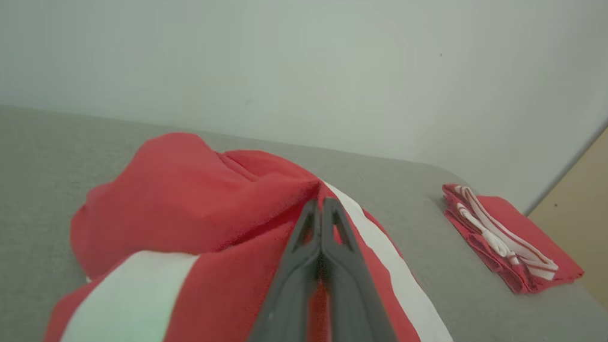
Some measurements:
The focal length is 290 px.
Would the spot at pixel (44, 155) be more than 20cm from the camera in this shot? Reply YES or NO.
YES
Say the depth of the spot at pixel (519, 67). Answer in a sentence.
Relative to the camera, the spot at pixel (519, 67) sits at a depth of 74.3cm.
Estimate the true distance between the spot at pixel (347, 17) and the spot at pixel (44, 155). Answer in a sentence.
The vector from the spot at pixel (347, 17) to the spot at pixel (44, 155) has a length of 48.9cm.
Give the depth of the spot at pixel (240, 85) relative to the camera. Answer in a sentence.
Seen from the camera, the spot at pixel (240, 85) lies at a depth of 54.1cm.
